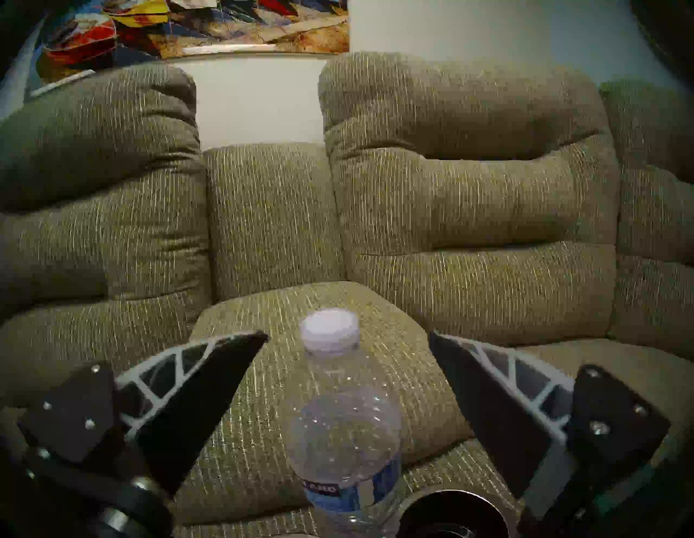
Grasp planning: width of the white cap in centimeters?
~3 centimeters

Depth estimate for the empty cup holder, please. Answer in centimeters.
~19 centimeters

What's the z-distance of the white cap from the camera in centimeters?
~12 centimeters

